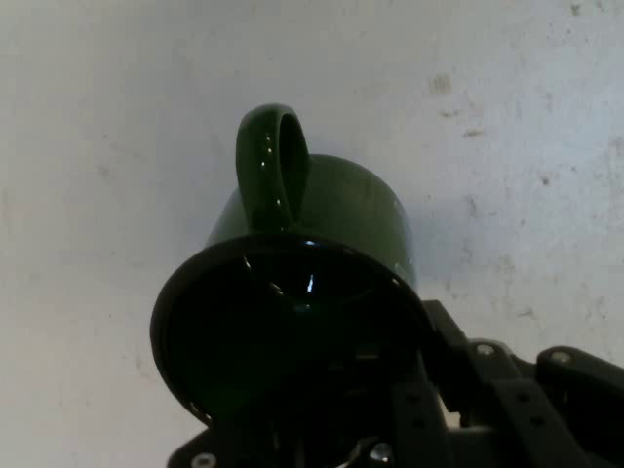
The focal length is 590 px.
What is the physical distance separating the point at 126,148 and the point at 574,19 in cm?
21.5

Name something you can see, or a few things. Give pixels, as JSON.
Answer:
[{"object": "green mug", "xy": [321, 243]}]

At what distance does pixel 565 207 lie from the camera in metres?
0.25

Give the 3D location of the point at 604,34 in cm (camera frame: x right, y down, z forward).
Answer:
(12.2, -8.3, 24.7)

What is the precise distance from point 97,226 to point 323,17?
15.3 cm

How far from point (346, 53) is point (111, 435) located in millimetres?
226

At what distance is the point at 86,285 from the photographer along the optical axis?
1.006 ft

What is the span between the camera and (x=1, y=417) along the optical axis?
325mm

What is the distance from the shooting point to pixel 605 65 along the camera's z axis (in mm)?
247

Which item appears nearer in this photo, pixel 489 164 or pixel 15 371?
pixel 489 164

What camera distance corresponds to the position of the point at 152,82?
0.30 metres

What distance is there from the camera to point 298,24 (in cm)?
28.2

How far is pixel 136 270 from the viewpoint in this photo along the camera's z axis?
0.982 feet

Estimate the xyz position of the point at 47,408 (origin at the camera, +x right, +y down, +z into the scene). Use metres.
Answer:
(-0.141, 0.093, 0.318)

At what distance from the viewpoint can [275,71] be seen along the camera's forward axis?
0.28m

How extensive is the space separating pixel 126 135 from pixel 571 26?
0.696 ft
